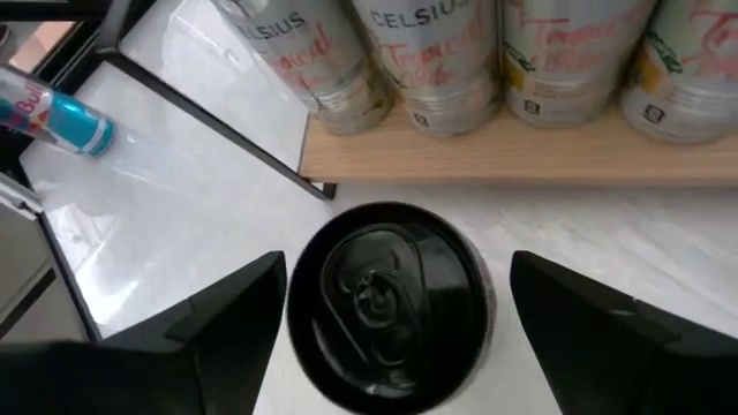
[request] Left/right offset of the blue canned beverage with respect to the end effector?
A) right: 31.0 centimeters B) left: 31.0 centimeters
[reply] B) left: 31.0 centimeters
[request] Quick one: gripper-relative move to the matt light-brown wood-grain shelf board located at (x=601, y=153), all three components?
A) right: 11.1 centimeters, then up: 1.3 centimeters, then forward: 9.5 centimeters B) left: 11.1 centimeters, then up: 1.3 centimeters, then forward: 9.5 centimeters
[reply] A) right: 11.1 centimeters, then up: 1.3 centimeters, then forward: 9.5 centimeters
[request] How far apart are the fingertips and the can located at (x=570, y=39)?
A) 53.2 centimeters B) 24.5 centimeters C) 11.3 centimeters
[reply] C) 11.3 centimeters
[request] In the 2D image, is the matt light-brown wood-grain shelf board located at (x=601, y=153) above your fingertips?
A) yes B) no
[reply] A) yes
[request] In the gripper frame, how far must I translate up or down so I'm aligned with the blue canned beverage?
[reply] up: 1.8 centimeters
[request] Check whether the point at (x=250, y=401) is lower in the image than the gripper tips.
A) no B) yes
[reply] B) yes
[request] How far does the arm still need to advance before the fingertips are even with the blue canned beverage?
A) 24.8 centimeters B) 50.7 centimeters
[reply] A) 24.8 centimeters
